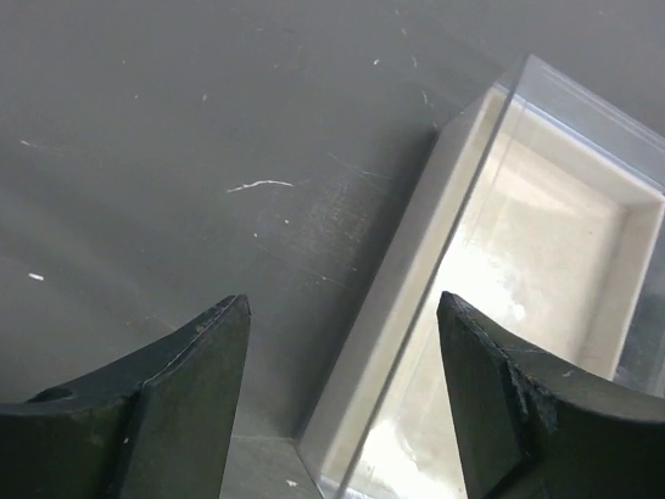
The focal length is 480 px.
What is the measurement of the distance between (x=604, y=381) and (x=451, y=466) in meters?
0.190

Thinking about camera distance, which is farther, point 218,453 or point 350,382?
point 350,382

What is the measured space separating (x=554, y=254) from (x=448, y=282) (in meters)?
0.081

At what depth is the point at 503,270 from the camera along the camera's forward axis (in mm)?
274

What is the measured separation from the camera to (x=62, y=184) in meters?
0.269

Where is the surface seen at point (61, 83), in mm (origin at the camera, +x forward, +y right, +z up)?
(275, -158, 97)

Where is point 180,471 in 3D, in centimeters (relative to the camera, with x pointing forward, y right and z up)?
(9.0, -2.9, -4.2)

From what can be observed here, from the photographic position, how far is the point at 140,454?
7.3 cm

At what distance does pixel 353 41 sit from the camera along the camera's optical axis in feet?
1.057

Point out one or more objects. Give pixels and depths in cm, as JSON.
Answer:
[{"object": "beige box", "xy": [552, 234], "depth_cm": 28.6}]

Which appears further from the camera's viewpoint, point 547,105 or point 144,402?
point 547,105

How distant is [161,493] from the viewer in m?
0.081

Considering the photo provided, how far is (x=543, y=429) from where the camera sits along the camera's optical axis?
7.1 cm

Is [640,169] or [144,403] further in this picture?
[640,169]

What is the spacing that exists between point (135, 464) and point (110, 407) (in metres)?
0.012

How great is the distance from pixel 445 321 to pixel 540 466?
68mm

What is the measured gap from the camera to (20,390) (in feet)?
0.826

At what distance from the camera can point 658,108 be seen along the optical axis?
1.245ft
